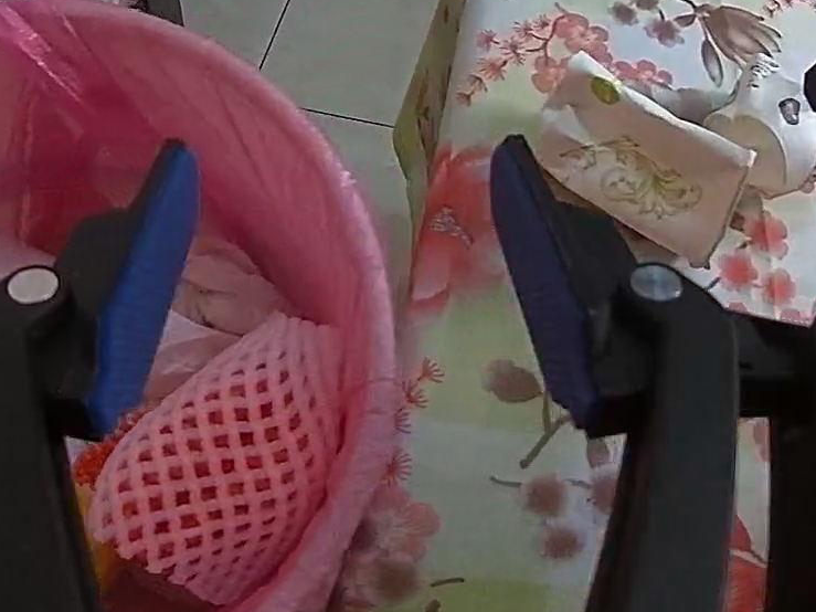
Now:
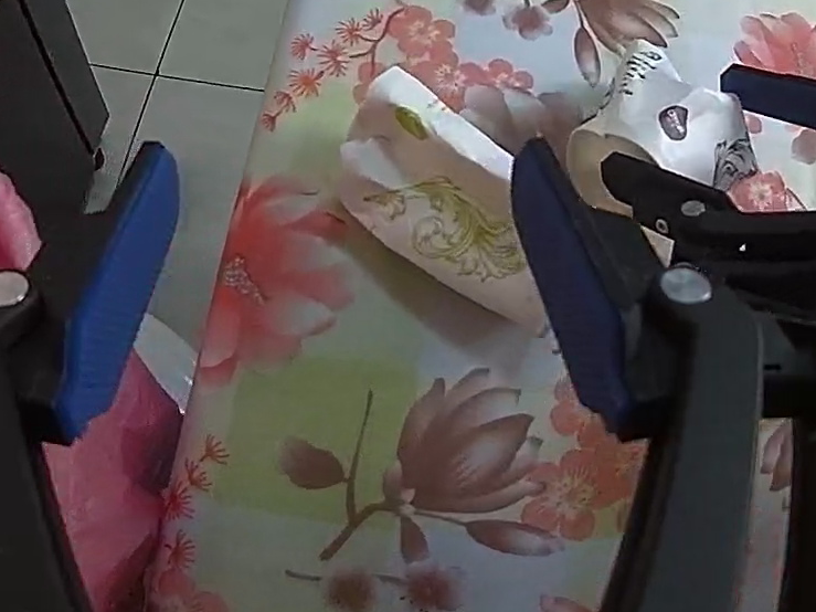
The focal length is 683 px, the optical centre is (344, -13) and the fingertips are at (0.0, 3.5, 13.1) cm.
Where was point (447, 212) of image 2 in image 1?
[629, 164]
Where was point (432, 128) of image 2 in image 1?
[624, 94]
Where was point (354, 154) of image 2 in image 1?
[553, 118]
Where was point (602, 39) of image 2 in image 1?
[723, 50]
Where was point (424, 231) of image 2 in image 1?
[611, 179]
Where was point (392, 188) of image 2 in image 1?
[586, 144]
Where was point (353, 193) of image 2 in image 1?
[551, 150]
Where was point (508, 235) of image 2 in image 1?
[678, 181]
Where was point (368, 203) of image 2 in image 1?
[563, 158]
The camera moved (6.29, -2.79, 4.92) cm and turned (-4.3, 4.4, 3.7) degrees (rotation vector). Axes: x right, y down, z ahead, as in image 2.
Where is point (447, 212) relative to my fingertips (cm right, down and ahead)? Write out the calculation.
Same point in image 1: (629, 164)
Lens distortion: too large to triangulate
Estimated depth ≈ 20.7 cm
Right of the camera ≈ 3.3 cm
Down from the camera ≈ 7.1 cm
Offset = (right, down, depth) − fingertips = (3.3, 7.1, 20.7) − (0.0, 3.5, 13.1) = (3.3, 3.6, 7.6) cm
Is that point where the fingertips would close? no
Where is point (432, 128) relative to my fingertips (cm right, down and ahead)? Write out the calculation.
Same point in image 1: (624, 94)
Lens distortion: too large to triangulate
Estimated depth ≈ 20.6 cm
Right of the camera = (x − centre x) × depth / focal length = (432 − 344) × 20.6 / 683 = 2.7 cm
Down from the camera = (y − centre y) × depth / focal length = (128 − (-13)) × 20.6 / 683 = 4.3 cm
Offset = (right, down, depth) − fingertips = (2.7, 4.3, 20.6) − (0.0, 3.5, 13.1) = (2.7, 0.8, 7.5) cm
Is that point where the fingertips would close? no
